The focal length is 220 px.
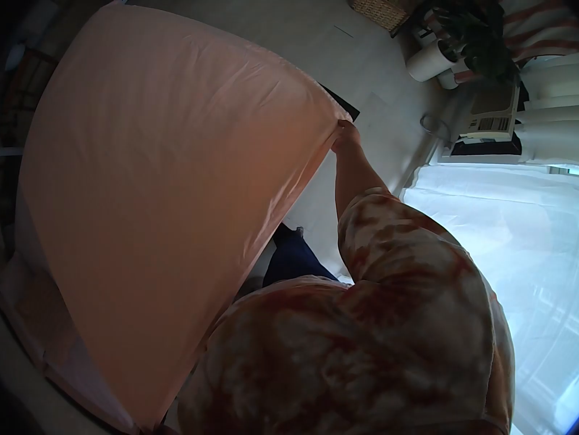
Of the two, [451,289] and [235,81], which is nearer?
[451,289]

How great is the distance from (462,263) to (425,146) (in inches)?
53.71

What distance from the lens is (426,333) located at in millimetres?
115

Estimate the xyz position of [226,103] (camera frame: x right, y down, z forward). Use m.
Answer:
(-0.190, -0.333, 0.576)

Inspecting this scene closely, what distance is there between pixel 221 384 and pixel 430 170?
4.246 feet

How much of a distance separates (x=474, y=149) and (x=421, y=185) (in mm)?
402

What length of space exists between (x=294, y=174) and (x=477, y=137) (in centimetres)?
106.9

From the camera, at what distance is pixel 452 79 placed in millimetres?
961

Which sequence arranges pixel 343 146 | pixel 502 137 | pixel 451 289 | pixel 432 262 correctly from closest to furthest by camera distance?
pixel 451 289 < pixel 432 262 < pixel 343 146 < pixel 502 137

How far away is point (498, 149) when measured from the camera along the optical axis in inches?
27.67

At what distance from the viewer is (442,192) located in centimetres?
86.1

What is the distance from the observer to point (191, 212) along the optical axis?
1.667ft

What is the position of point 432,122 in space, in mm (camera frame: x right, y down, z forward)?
(947, -640, 1159)

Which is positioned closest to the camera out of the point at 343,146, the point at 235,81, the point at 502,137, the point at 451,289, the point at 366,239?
the point at 451,289

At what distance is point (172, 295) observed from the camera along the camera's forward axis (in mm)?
420

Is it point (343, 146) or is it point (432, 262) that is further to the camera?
point (343, 146)

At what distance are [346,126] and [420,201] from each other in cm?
68.5

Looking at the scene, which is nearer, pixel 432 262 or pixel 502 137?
pixel 432 262

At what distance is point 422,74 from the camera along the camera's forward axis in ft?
3.366

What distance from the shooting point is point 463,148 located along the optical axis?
3.135 ft

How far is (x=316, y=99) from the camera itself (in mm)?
592

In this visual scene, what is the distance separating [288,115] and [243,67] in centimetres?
23.1

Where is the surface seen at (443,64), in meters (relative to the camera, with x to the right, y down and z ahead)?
(0.926, -0.944, 0.874)
